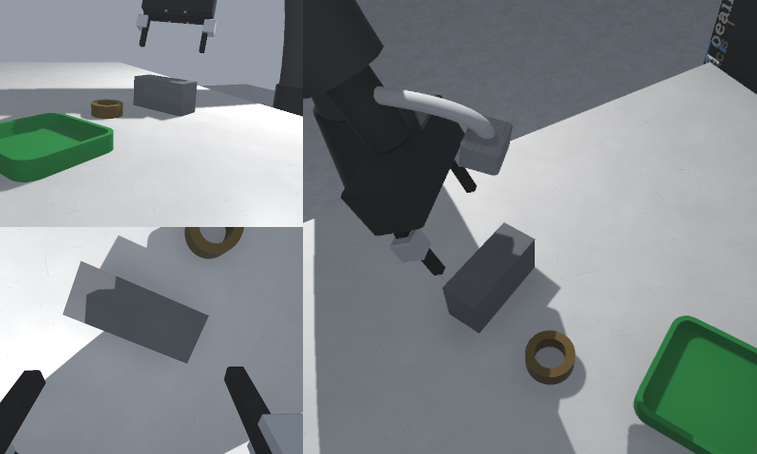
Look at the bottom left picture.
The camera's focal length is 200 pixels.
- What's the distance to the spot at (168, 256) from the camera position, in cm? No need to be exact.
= 20
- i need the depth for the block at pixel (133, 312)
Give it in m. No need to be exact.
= 0.15
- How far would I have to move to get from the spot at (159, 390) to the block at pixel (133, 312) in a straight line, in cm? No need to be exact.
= 11
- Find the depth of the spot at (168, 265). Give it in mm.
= 199
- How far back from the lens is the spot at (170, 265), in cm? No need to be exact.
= 20
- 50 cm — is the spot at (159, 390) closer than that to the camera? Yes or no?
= yes
